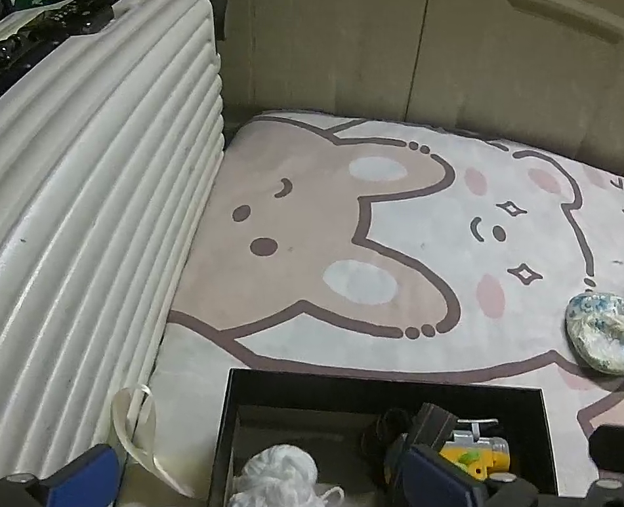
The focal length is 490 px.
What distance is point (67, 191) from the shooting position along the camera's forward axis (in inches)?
8.36

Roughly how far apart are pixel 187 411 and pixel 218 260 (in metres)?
0.148

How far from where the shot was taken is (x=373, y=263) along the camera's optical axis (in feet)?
1.426

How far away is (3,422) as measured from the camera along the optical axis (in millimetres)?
161

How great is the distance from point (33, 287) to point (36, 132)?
93 millimetres

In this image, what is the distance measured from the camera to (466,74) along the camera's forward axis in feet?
1.881

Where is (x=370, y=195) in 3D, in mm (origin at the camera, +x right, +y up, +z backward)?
(61, 61, -504)

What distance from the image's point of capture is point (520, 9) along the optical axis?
49.8 centimetres

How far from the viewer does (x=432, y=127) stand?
0.612 metres

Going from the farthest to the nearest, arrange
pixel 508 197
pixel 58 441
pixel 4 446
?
pixel 508 197 > pixel 58 441 > pixel 4 446

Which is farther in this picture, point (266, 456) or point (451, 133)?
point (451, 133)

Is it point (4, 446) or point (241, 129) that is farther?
point (241, 129)

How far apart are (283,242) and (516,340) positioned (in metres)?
0.224

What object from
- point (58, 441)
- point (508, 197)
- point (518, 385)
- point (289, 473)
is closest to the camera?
point (58, 441)

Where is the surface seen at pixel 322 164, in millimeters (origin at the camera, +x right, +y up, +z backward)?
(12, 98, -534)

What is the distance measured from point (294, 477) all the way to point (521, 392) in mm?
149

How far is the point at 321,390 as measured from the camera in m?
0.288

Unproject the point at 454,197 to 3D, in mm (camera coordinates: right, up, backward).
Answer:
(154, 63, -515)

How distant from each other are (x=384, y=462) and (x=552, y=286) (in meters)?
0.265

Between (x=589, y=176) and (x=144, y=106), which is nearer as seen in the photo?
(x=144, y=106)

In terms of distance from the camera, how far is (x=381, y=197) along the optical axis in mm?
503

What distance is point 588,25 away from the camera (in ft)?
1.615

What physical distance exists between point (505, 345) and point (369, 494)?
0.175 metres
